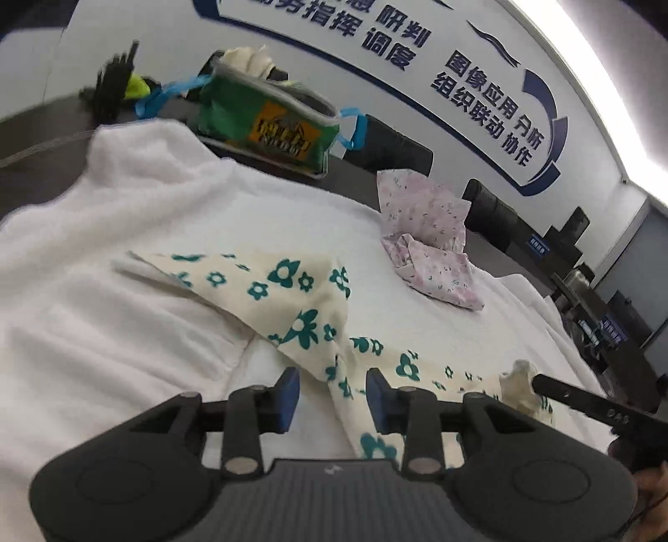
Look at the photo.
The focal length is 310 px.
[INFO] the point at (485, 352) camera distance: 39cm
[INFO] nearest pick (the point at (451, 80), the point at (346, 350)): the point at (346, 350)
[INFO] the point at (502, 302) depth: 60cm
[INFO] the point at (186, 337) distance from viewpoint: 17cm
